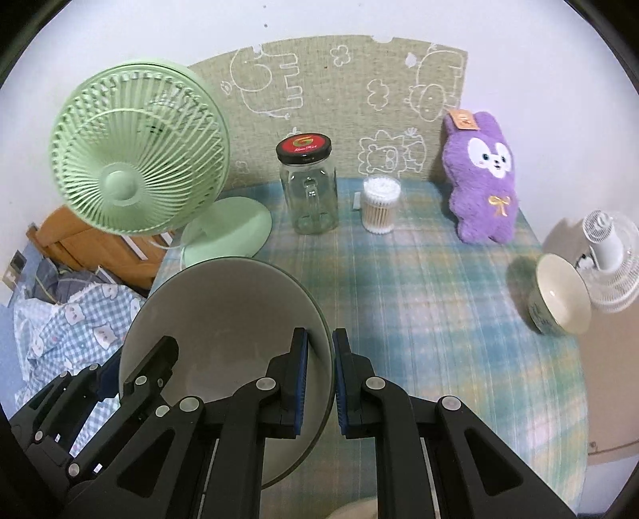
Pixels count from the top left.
Could you tell me the width of the cotton swab tub in cm? Answer in a sentence.
Answer:
The breadth of the cotton swab tub is about 4.9 cm.
Camera distance of the green desk fan in cm? Answer in a sentence.
Answer:
The range from the camera to the green desk fan is 15.2 cm.
how far is it the purple plush rabbit located at (483, 179) to the cotton swab tub located at (380, 203)
Measure in cm. Answer in a sentence.
Answer:
The cotton swab tub lies at a distance from the purple plush rabbit of about 16.7 cm.
Estimate depth: the purple plush rabbit. Measure in cm. Answer in a sentence.
Answer:
The purple plush rabbit appears at a camera distance of 28.0 cm.
